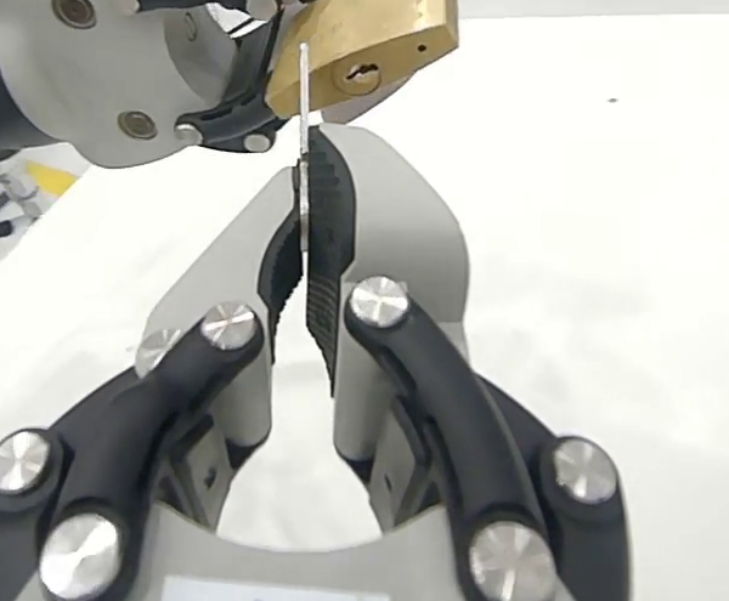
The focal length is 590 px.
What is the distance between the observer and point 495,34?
422 millimetres

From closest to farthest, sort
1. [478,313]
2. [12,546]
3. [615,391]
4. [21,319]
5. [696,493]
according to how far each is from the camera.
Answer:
1. [12,546]
2. [696,493]
3. [615,391]
4. [478,313]
5. [21,319]

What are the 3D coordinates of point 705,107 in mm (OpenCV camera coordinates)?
(189, -106, 326)

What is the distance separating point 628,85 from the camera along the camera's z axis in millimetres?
352

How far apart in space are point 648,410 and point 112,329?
297mm

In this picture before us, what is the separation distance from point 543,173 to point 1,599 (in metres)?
0.324

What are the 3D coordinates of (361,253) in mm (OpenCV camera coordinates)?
(0, -8, 98)

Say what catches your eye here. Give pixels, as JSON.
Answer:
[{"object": "padlock", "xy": [388, 21]}, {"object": "keyhole", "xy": [359, 74]}, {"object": "thin silver key", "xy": [305, 89]}]

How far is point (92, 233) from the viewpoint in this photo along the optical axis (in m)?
0.437

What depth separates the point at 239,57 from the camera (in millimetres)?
170

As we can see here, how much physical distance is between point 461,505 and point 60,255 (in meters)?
0.440

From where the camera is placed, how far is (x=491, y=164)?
351 millimetres

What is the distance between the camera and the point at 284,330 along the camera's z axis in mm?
330

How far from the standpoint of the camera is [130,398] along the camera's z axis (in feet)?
0.252

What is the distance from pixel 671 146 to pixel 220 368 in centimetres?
31.6

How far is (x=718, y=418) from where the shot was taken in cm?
24.6

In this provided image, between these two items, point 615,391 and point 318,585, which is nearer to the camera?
point 318,585

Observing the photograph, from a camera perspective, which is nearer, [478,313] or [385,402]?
[385,402]
